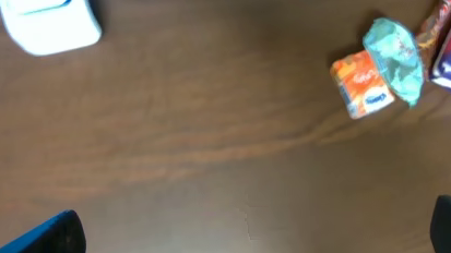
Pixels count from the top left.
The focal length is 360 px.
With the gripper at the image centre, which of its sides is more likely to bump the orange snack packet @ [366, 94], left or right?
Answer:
right
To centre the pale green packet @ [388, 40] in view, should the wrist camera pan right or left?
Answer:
right
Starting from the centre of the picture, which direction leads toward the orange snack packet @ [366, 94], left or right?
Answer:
right
